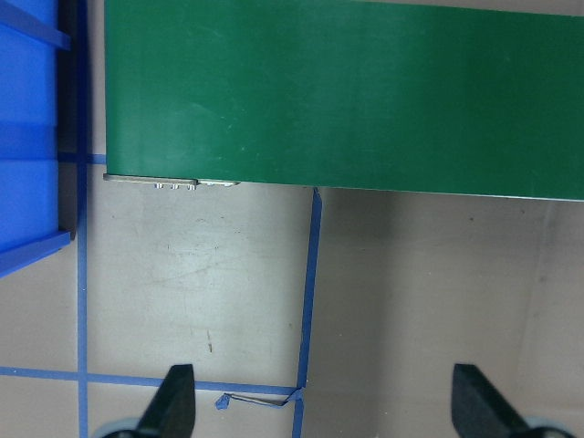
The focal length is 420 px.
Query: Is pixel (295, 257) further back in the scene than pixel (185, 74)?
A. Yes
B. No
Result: A.
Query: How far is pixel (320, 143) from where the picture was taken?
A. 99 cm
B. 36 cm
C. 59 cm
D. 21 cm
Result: B.
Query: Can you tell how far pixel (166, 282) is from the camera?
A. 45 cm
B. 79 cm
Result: A.
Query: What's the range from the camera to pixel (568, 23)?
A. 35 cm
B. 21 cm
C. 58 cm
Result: A.
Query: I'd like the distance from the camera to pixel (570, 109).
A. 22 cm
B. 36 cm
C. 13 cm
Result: B.
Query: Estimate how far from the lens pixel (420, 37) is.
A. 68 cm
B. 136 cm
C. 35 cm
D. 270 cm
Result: C.
